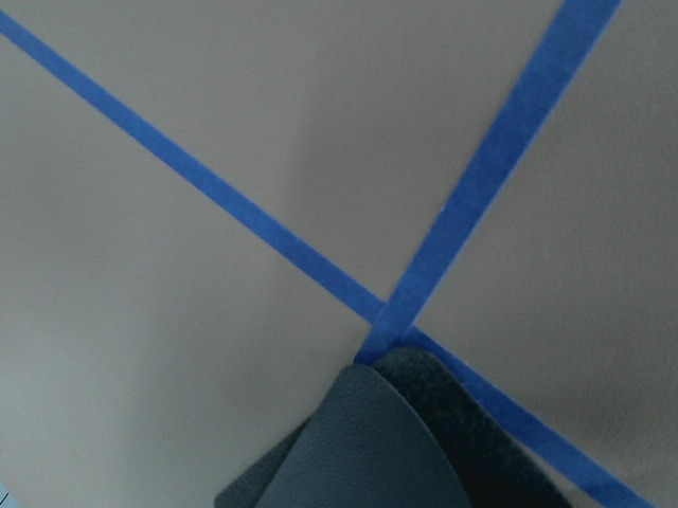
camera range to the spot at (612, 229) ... 4.5 in
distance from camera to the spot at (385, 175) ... 5.5 in
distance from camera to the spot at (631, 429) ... 4.9 in
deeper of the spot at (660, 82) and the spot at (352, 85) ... The spot at (352, 85)
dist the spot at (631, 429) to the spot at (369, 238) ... 3.4 in
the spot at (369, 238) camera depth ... 5.9 in
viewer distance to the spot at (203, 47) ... 6.3 in
